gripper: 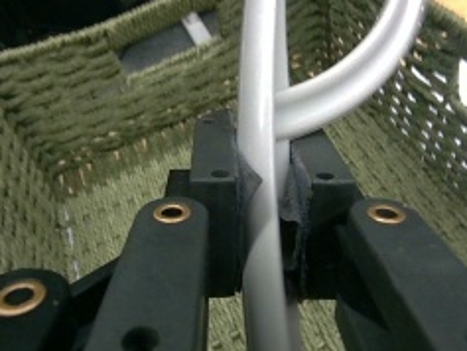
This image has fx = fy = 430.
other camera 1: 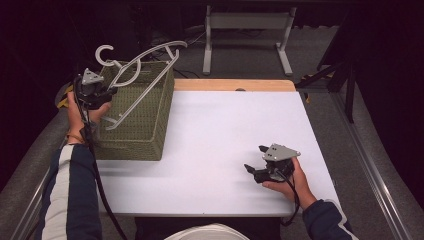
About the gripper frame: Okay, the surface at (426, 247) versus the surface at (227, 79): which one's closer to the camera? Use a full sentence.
Between the surface at (227, 79) and the surface at (426, 247), the nearer to the camera turns out to be the surface at (426, 247).

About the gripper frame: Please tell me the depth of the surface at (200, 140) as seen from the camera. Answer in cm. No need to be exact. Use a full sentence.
The image puts the surface at (200, 140) at a depth of 10 cm.

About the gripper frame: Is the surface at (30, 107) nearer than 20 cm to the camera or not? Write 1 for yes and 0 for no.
0

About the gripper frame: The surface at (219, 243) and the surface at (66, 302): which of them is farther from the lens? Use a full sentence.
Of the surface at (219, 243) and the surface at (66, 302), the more distant from the viewpoint is the surface at (219, 243).

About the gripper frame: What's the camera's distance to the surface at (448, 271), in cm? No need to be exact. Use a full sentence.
The distance between the lens and the surface at (448, 271) is 7 cm.

